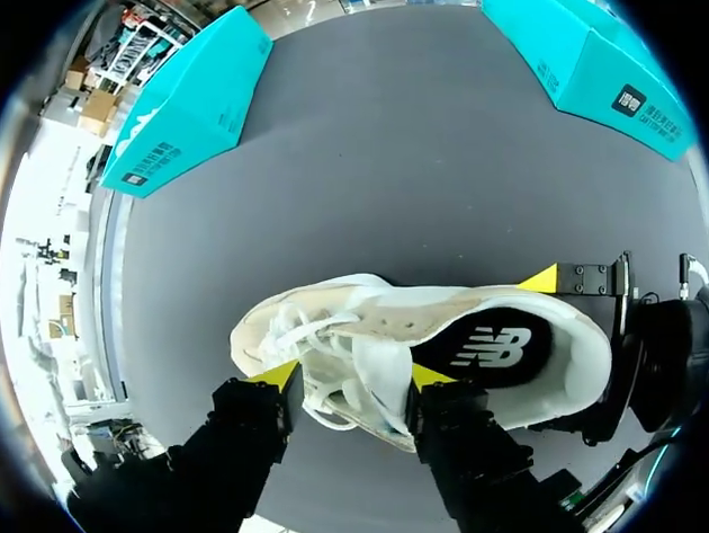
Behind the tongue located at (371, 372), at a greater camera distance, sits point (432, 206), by 10.3 centimetres.
